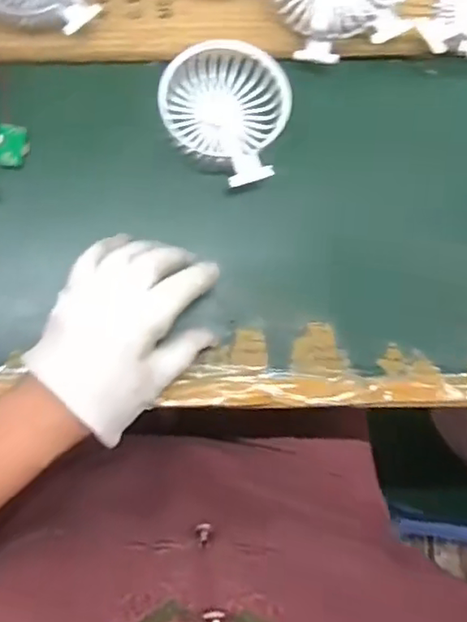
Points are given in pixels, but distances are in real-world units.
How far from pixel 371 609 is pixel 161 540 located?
10.5 cm

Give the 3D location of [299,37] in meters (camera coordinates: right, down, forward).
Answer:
(0.049, -0.203, 0.410)

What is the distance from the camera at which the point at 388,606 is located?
13.06 inches

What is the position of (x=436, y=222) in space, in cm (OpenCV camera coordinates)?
(19.5, -9.3, 60.0)

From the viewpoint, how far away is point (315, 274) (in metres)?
0.649

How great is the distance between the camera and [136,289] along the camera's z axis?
0.342m

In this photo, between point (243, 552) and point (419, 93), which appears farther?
point (419, 93)

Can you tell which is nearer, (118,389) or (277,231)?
(118,389)

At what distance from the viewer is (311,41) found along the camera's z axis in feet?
1.346

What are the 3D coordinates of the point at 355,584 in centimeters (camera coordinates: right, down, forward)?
(5.8, 13.3, 34.2)

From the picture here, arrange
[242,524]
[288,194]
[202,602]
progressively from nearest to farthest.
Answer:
[202,602], [242,524], [288,194]

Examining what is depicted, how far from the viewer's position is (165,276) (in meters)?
0.350

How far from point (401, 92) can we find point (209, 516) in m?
0.437

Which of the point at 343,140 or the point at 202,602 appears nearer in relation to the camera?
the point at 202,602

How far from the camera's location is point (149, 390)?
353 mm

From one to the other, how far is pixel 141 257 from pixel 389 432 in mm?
921

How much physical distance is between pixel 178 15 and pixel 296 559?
364 millimetres

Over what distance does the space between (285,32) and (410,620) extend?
0.362m

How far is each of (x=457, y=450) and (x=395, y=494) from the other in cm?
13.5

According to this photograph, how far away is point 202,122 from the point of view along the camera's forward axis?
399mm

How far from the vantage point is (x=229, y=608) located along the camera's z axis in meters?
0.292

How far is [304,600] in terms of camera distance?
314mm

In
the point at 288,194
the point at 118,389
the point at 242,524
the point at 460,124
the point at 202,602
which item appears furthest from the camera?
the point at 288,194
